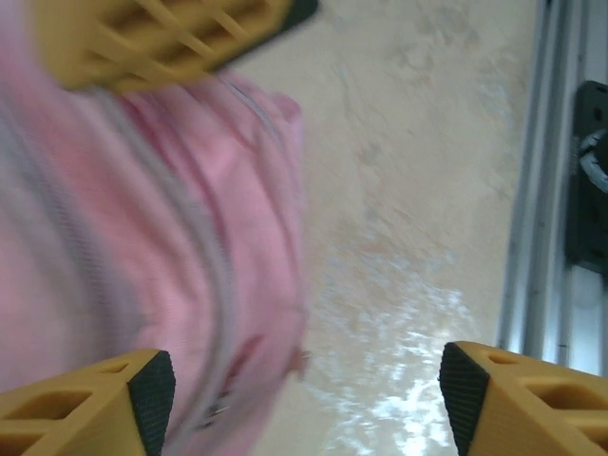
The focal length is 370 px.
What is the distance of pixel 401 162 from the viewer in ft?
1.00

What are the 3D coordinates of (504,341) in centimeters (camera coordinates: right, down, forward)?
(13.8, 7.8, 24.8)

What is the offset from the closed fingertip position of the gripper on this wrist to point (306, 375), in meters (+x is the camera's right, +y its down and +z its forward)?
(0.003, 0.059, 0.135)

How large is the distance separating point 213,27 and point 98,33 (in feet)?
0.09

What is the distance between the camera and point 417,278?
262mm

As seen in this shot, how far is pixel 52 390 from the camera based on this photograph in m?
0.07

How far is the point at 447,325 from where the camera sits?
25.0 centimetres

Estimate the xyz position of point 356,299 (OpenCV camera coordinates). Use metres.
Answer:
(0.038, 0.050, 0.252)

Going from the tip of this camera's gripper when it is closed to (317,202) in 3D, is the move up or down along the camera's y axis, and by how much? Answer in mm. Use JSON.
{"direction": "up", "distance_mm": 51}

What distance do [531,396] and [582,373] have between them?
0.02 meters

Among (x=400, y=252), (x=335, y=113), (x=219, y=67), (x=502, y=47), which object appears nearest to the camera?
(x=219, y=67)

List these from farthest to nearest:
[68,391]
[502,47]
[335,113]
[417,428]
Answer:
[502,47] > [335,113] > [417,428] > [68,391]

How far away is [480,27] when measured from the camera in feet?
1.27

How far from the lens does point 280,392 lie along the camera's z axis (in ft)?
0.73

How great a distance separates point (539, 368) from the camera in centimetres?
7.3

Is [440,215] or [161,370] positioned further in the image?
[440,215]

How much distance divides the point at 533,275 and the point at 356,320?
14.5 centimetres

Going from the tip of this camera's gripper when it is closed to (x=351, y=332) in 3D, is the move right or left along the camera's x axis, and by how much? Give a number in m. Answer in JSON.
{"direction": "right", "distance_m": 0.033}

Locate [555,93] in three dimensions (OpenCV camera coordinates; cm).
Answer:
(25.4, -13.1, 36.4)

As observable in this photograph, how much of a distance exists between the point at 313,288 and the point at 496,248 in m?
0.14

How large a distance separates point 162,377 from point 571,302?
0.948 feet

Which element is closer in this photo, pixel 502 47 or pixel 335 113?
pixel 335 113

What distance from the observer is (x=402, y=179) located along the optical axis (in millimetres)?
297

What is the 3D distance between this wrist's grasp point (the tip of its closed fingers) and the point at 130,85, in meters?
0.09

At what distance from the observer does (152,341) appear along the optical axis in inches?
6.06

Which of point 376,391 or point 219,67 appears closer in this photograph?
point 219,67

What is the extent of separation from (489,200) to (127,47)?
0.933 ft
